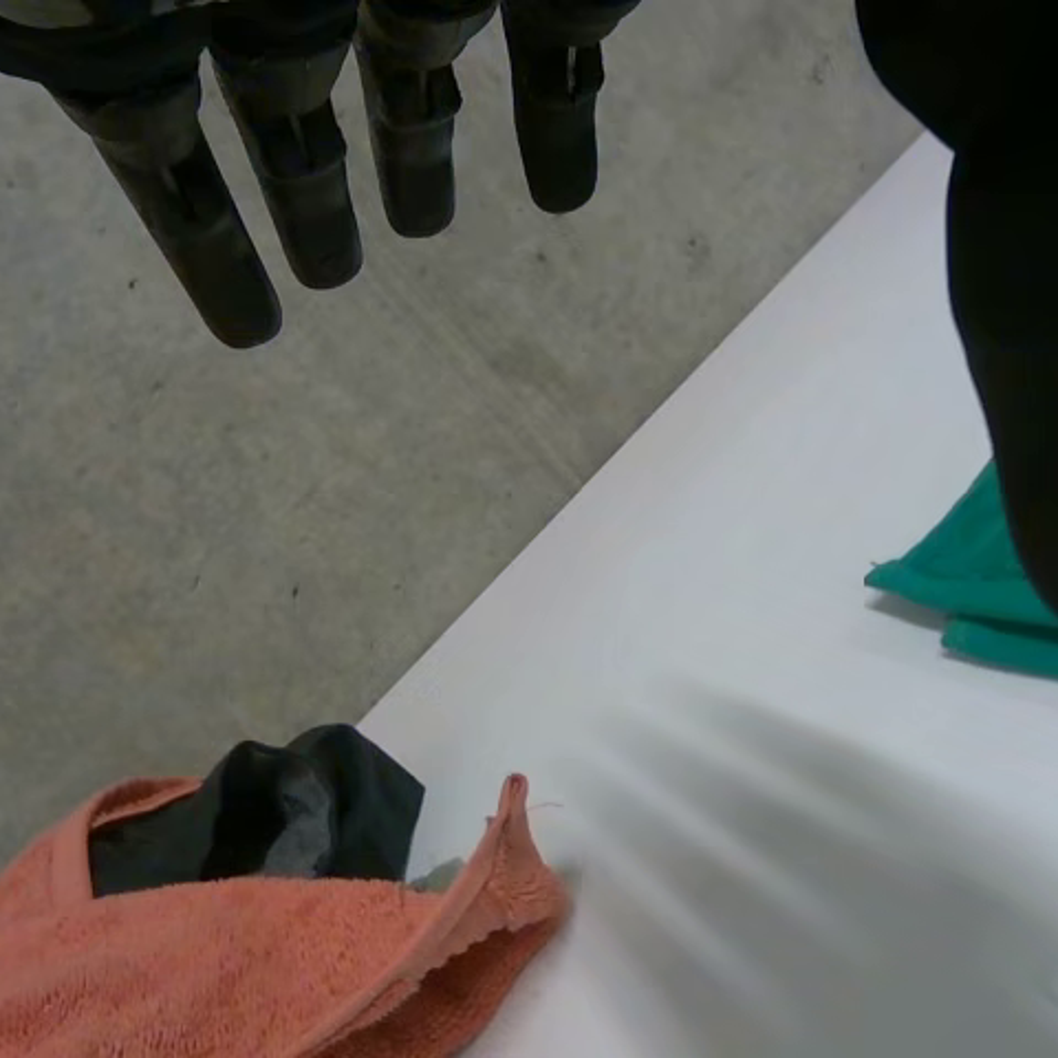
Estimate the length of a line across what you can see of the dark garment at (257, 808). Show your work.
Physical size ≈ 12.4 cm
Edges: (146, 814), (421, 800)
Apparent size = sqrt((421 - 146)^2 + (814 - 800)^2) = 275 px
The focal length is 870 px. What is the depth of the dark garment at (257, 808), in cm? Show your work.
Depth = focal length * physical size / apparent size = 870 * 12.4 / 275 = 39.2 cm
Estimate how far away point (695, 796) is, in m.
0.30
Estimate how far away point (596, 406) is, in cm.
69.4
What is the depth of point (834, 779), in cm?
25.8
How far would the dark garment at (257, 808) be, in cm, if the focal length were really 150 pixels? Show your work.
Depth = focal length * physical size / apparent size = 150 * 12.4 / 275 = 6.8 cm
